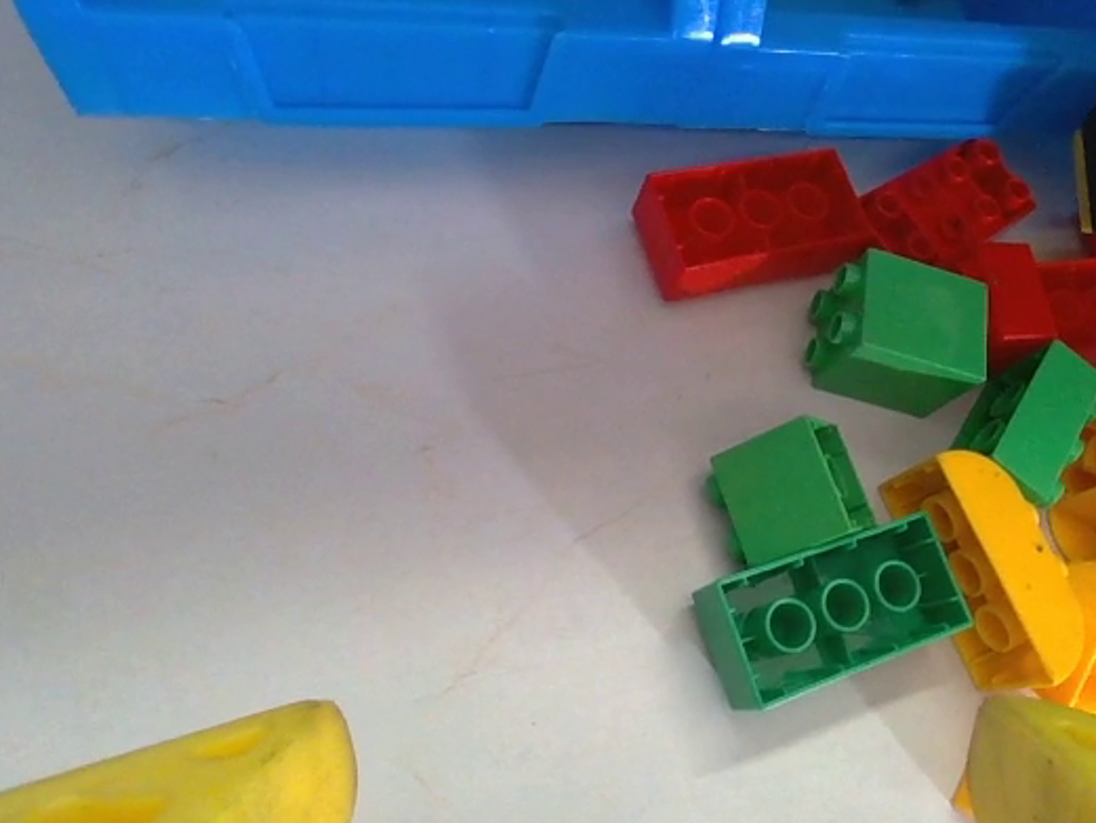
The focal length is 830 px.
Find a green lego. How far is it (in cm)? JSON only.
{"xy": [901, 325], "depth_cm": 22.6}
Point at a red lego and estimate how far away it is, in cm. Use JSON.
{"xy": [760, 219], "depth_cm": 24.3}
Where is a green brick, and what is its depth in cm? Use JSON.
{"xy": [1027, 419], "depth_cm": 22.7}
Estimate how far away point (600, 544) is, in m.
0.22
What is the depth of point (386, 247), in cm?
23.0
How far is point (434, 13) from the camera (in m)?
0.19
